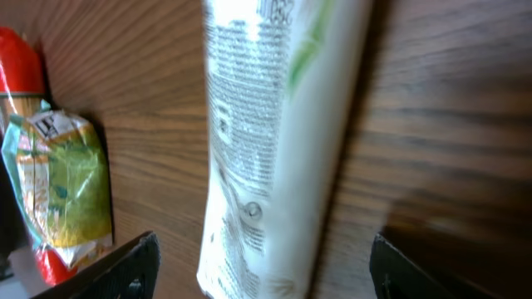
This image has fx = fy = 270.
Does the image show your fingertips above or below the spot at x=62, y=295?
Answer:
The fingertips appear above the spot at x=62, y=295 in the image.
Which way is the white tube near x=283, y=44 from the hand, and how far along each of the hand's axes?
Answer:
0.006 meters right, 0.066 meters up and 0.011 meters forward in the hand's frame.
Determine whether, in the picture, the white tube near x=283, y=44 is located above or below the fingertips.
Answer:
The white tube near x=283, y=44 appears above the fingertips in the picture.
